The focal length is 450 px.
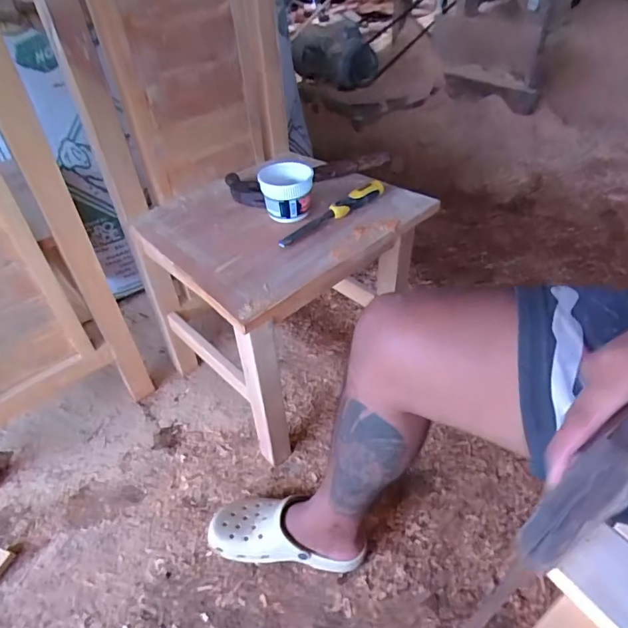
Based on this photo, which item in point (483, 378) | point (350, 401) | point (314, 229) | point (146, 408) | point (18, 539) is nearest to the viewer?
point (483, 378)

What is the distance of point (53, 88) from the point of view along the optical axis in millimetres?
1010

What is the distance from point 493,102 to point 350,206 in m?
1.839

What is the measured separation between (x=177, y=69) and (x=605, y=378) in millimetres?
833

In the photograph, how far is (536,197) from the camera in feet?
5.760

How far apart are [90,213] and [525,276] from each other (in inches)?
49.71

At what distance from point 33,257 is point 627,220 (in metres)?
1.841

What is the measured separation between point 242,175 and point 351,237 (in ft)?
0.981

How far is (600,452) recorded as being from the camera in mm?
237

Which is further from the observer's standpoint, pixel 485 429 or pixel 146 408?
pixel 146 408

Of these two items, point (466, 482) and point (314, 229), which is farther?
point (466, 482)

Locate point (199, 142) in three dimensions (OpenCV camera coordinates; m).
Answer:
(-0.225, -0.339, 0.890)

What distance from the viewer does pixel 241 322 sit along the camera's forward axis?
618mm

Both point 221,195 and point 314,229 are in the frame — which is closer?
point 314,229

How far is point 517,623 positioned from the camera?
71.9 centimetres

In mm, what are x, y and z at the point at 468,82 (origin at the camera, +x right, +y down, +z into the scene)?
(806, -1213, 2361)

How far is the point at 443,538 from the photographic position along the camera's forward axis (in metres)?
0.821

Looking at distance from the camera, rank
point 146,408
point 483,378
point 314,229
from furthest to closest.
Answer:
point 146,408 → point 314,229 → point 483,378

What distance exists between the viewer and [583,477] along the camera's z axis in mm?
234

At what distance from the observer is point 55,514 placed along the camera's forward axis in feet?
2.931

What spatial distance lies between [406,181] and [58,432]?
2.051 metres

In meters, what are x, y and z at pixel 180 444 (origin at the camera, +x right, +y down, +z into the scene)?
(-0.294, 0.288, 0.993)

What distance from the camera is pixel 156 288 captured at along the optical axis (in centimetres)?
99.6
